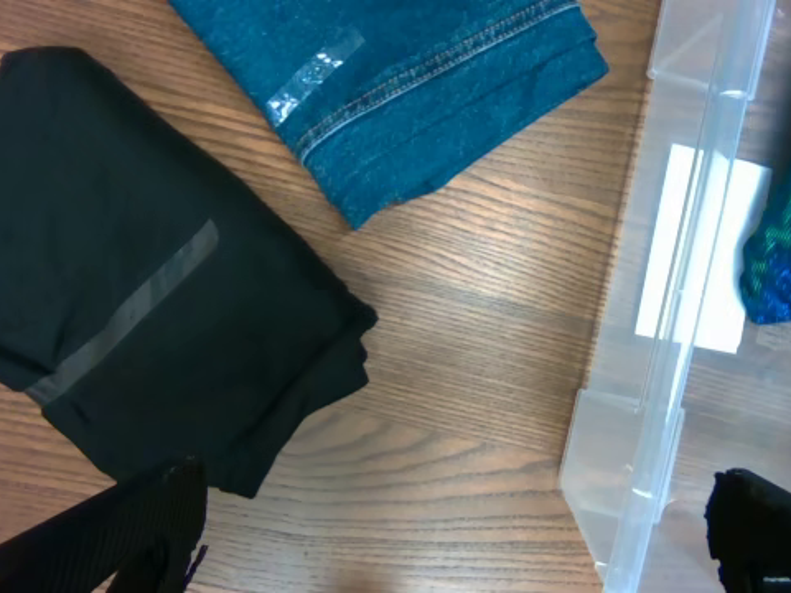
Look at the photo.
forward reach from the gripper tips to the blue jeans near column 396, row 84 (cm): 23.3
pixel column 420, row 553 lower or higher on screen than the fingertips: lower
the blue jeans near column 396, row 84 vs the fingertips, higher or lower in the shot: higher
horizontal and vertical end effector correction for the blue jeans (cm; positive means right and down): -3.5, -4.9
